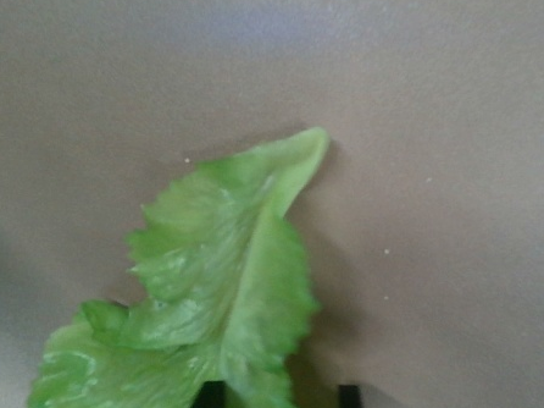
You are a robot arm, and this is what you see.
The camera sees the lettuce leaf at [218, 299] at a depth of 14.0 centimeters.
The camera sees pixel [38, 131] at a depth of 16.0 centimeters.
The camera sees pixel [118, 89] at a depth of 15.1 centimeters.
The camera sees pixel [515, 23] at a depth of 12.0 centimeters.
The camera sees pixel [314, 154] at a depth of 13.4 centimeters.
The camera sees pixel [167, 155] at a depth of 15.1 centimeters.
